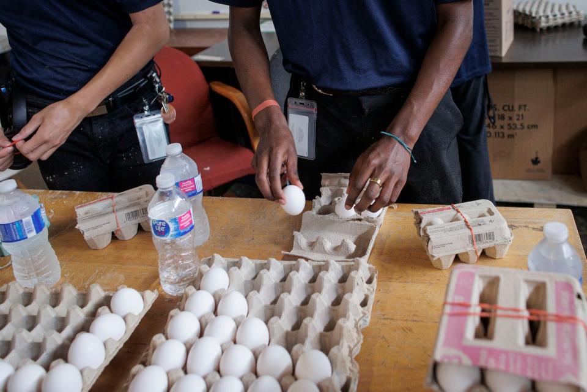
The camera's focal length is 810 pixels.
Query: What does the white egg at (x=86, y=351) measure across? In centimeters, please.
Result: ~4.8 centimetres
Query: How wide is the plastic water bottle at (x=173, y=235) from the gripper's point of view? In centimeters, please.
Result: ~6.3 centimetres
Query: Which is nearest the camera out of the id badge holder at (x=302, y=124) and the plastic water bottle at (x=173, y=235)?
Result: the plastic water bottle
Query: What's the biggest dimension of the id badge holder at (x=302, y=124)? In centimeters, please.
Result: ~14.0 centimetres
